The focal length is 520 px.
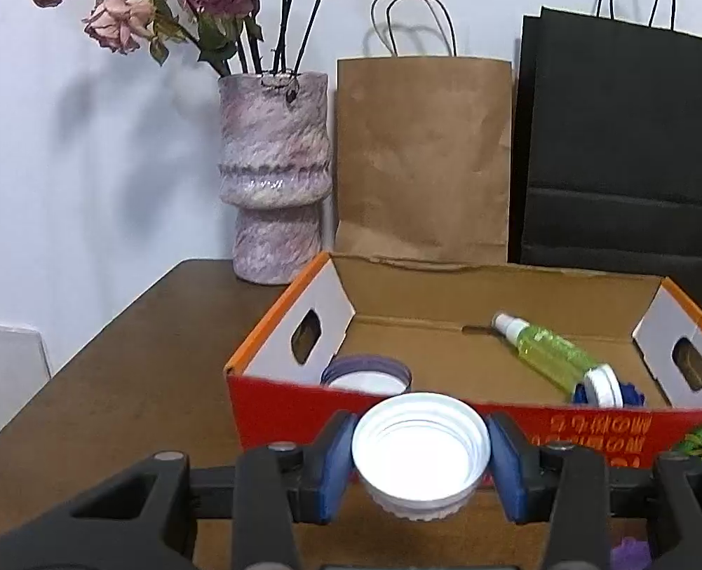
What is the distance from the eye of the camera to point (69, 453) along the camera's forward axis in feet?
1.05

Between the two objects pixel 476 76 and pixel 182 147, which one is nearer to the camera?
pixel 476 76

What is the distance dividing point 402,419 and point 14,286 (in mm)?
923

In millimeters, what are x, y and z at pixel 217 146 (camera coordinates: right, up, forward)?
(-184, 185, 675)

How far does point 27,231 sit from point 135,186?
0.814 feet

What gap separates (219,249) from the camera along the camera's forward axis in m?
0.73

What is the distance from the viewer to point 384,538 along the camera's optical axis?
26.0cm

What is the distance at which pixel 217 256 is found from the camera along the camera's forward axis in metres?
0.73

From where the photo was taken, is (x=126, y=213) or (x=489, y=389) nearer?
(x=489, y=389)

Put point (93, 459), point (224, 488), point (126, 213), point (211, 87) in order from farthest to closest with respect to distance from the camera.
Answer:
point (126, 213) → point (211, 87) → point (93, 459) → point (224, 488)

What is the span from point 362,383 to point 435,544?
0.532 feet

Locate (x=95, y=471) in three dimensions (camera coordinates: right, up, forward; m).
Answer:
(-0.174, -0.121, 0.304)

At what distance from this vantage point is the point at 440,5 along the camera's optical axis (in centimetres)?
57.2

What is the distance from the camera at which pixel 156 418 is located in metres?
0.36

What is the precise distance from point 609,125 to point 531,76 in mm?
103

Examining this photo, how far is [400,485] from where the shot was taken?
12.2cm

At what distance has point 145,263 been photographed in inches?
29.64

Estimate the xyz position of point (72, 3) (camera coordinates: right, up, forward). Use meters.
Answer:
(-0.432, 0.415, 0.621)

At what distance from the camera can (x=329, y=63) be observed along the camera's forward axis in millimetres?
617

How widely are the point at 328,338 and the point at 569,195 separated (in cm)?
30.2

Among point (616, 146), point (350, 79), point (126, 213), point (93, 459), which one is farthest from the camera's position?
point (126, 213)

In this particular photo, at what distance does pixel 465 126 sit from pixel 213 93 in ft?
1.10

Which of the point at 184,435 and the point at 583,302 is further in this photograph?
the point at 583,302
